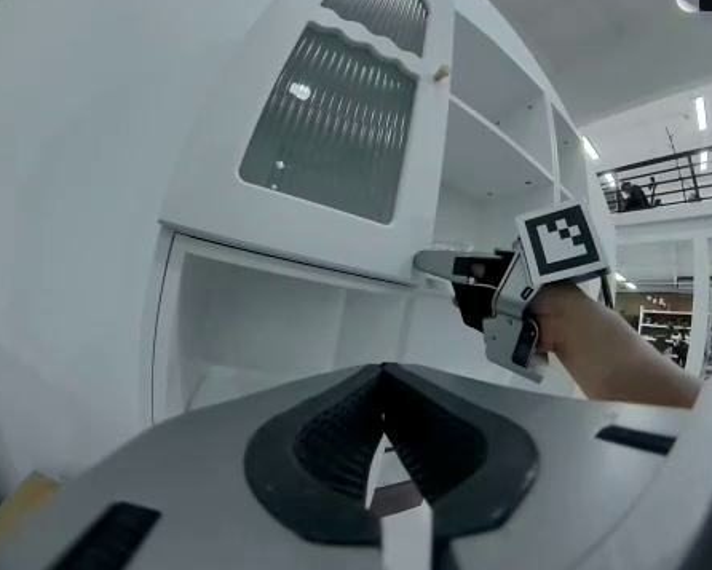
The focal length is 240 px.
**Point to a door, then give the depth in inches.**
(x=323, y=131), 9.2 inches

